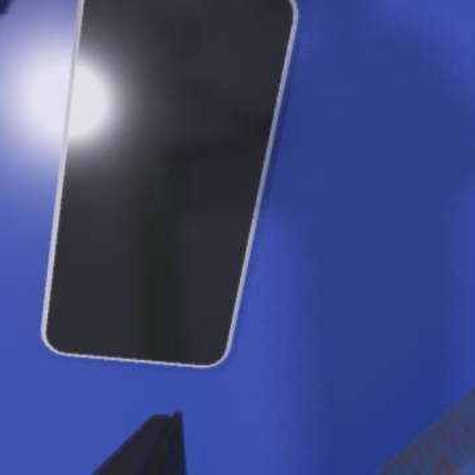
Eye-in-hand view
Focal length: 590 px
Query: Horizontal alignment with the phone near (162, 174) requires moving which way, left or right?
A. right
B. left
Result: B
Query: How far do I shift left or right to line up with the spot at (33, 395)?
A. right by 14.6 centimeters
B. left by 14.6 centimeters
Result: B
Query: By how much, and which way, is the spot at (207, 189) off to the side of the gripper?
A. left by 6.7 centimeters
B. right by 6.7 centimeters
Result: A
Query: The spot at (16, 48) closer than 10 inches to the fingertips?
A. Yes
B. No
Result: A
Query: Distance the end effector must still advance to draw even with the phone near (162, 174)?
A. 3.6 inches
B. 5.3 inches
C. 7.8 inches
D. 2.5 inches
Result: B
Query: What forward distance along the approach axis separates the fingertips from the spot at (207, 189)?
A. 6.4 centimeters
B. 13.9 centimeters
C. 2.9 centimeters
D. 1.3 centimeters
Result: B
